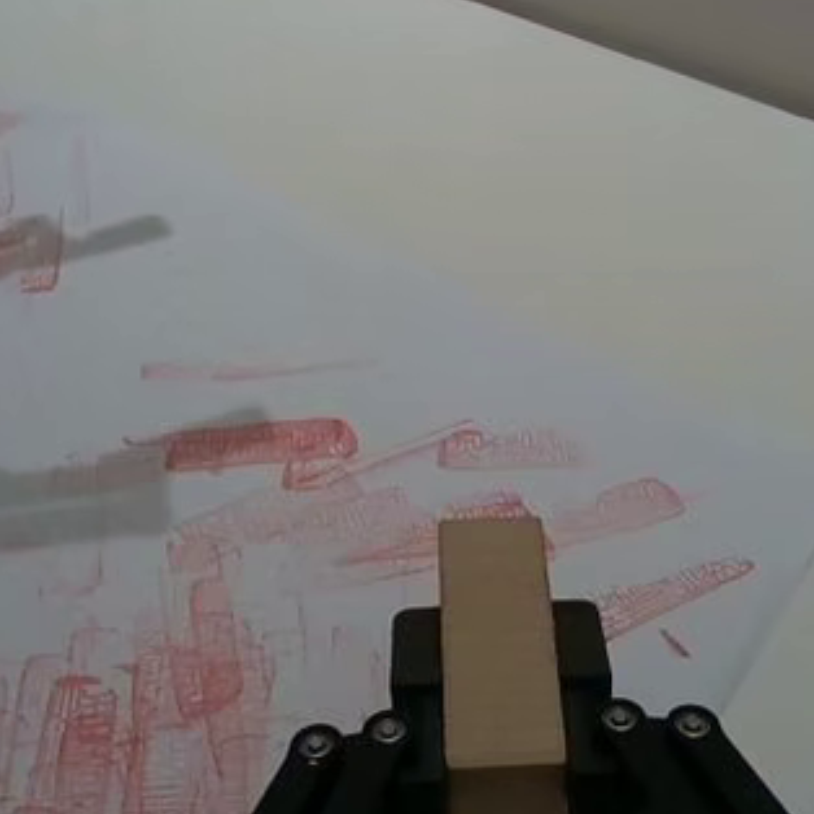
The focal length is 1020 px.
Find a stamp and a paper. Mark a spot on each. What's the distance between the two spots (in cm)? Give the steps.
Stamp: pixel (496, 670), depth ~ 14.9 cm
Paper: pixel (9, 610), depth ~ 19.4 cm
Difference in the image plane ~ 9.2 cm
Depth difference = 19.4 - 14.9 = 4.5 cm
Distance = sqrt(difference in the image plane**2 + depth difference**2) = sqrt(9.2**2 + 4.5**2) = 10.2 cm
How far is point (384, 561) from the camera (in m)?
0.206
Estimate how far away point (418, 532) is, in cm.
21.1
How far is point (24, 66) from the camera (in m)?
0.345
